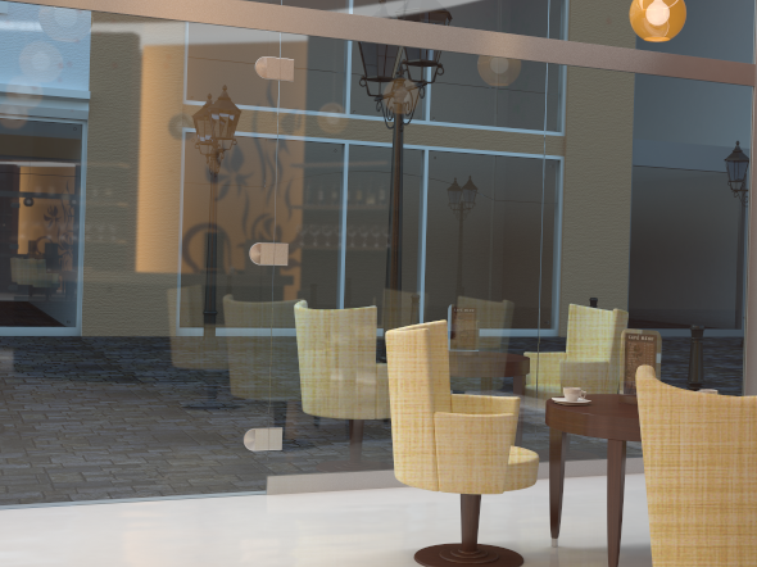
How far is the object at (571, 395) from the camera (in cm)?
503.3
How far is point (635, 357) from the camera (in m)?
5.060
